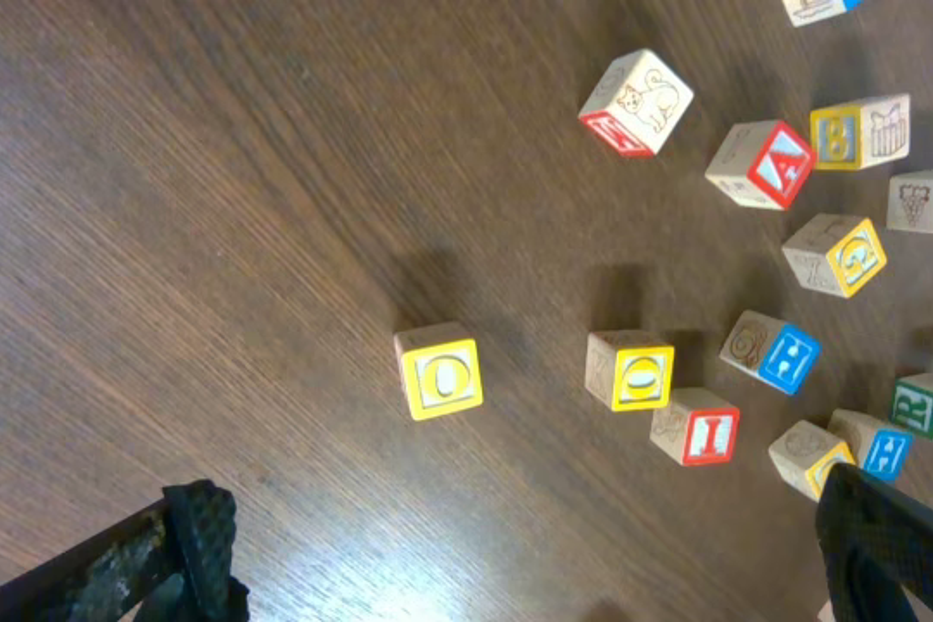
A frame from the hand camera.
Operator question: how far should I jog the arm left/right and up/down to center on the wooden cube at pixel (640, 97) (inches)? right: 2.1 and up: 2.0
How far must the end effector move forward until its tips are level with the wooden cube at pixel (640, 97) (inches)? 6.8
